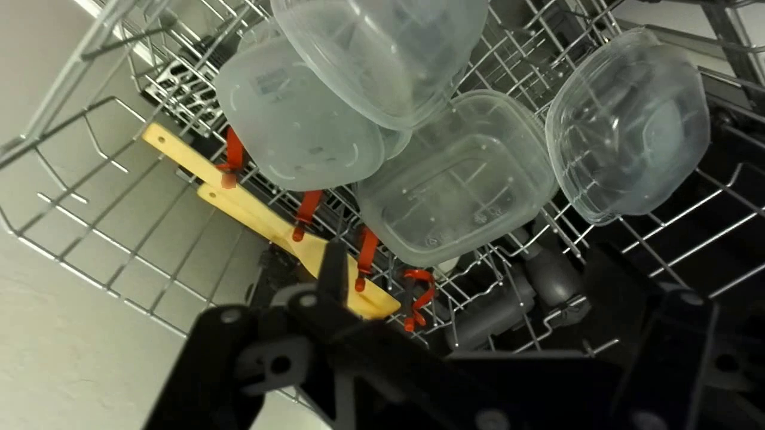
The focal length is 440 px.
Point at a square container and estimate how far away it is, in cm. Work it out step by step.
Pixel: (463, 188)
Opposite edges: (389, 249), (539, 118)
Size in pixels = sqrt((539 - 389)**2 + (249 - 118)**2) = 199 px
True size ~ 20.2 cm
Distance from the camera = focal length * true size / size in pixels = 440 * 20.2 / 199 = 44.7 cm
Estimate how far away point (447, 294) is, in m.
0.610
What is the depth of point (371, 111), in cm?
35.1
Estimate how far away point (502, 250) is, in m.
0.572
